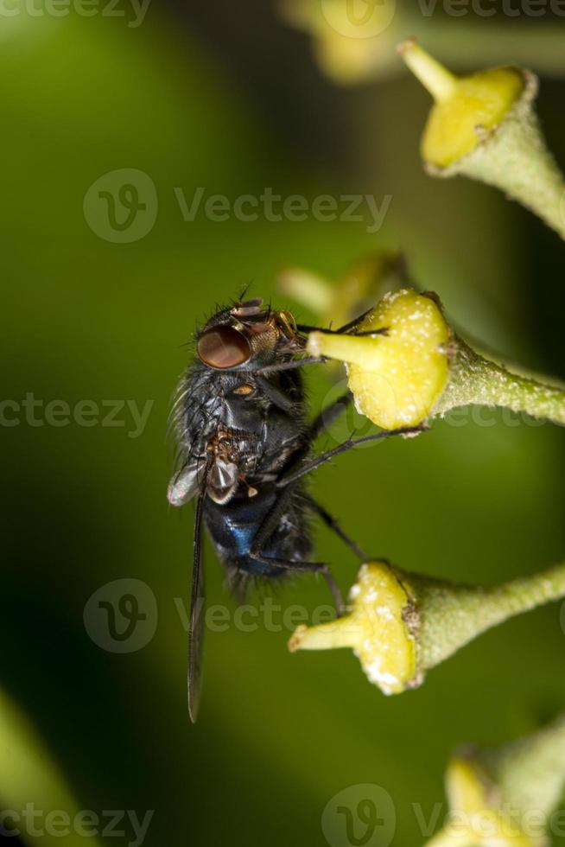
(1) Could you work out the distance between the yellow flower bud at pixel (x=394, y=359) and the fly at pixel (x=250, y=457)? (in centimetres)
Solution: 1.3 cm
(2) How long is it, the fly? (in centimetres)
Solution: 1.6 cm
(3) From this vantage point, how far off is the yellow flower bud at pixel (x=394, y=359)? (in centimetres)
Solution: 5.4 cm
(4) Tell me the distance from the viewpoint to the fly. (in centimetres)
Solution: 6.5 cm
